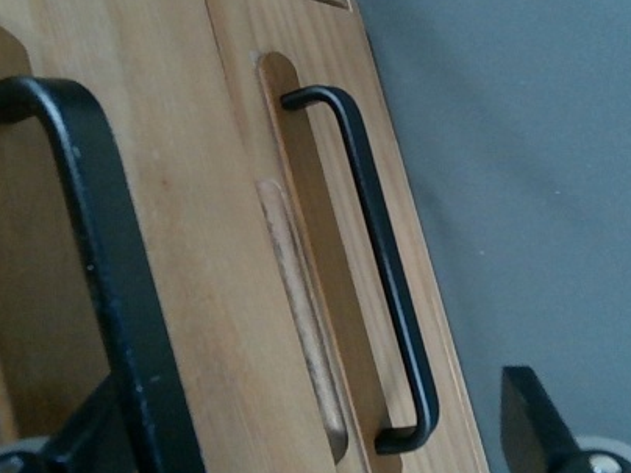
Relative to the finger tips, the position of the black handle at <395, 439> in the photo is lower.
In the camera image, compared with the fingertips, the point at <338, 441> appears lower.
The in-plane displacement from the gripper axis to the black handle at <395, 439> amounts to 2.8 centimetres to the right and 8.3 centimetres down.
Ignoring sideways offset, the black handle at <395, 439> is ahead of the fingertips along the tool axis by 10.8 centimetres.
